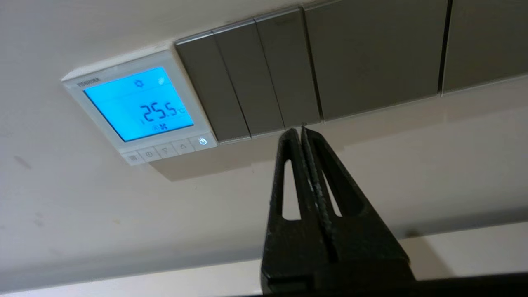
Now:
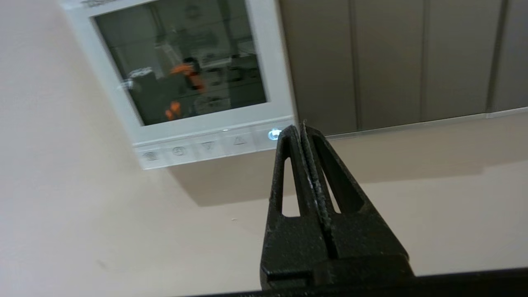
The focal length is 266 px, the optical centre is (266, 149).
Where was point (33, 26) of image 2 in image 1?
[47, 89]
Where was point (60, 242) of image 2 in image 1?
[87, 209]
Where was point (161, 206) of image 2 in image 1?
[147, 183]
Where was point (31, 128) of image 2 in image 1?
[56, 144]
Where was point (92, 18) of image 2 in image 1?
[83, 91]
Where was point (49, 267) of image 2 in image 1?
[83, 225]
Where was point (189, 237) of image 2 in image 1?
[170, 200]
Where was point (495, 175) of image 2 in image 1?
[357, 149]
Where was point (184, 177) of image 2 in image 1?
[158, 165]
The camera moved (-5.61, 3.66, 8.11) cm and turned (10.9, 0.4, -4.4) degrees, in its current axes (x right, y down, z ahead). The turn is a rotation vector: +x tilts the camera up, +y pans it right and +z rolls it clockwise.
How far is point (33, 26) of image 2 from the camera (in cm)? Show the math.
Match in image 1: (47, 89)
Lens distortion: small
Corrected for the turn = (47, 89) rotated by (-10.9, -0.4, 4.4) degrees = (54, 124)
Disparity in y = 124 - 26 = 98 px
Pixels from centre = 124 - 149 = -25 px
Depth = (focal length × move down - pixels from centre × move ahead) / disparity = (266 × 3.66 - (-25) × 8.11) / 98 = (973.56 - (-202.75)) / 98 = 1176.31 / 98 = 12.0 cm
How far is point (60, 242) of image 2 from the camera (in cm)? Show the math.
Match in image 1: (87, 209)
Lens distortion: small
Corrected for the turn = (87, 209) rotated by (-10.9, -0.4, 4.4) degrees = (67, 250)
Disparity in y = 250 - 242 = 8 px, too small to triangulate
Depth ≈ 18.9 cm
